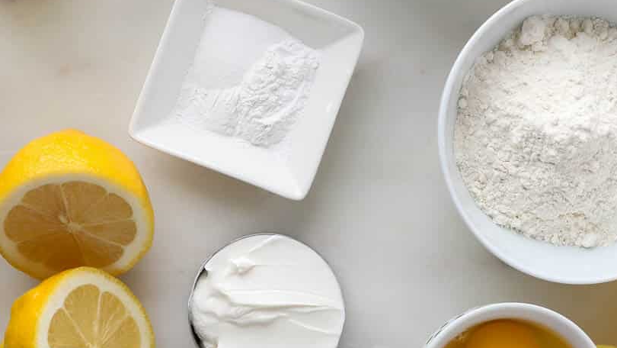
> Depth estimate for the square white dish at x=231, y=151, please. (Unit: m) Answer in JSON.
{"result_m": 0.588}
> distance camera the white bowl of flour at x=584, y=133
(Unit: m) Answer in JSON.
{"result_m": 0.543}
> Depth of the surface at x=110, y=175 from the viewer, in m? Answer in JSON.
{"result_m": 0.554}
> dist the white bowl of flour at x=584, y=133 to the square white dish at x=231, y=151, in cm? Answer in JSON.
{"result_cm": 15.8}
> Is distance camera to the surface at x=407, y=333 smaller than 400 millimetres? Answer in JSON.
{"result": false}
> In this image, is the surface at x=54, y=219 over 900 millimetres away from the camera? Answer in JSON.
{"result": false}
